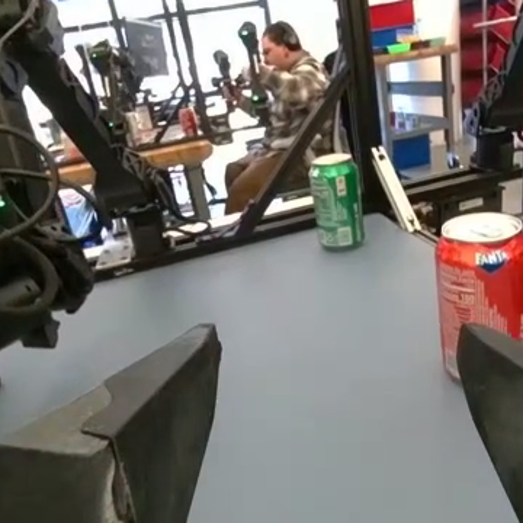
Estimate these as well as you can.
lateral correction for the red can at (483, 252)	right
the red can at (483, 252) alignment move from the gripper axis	11.6 cm to the right, then 4.4 cm down
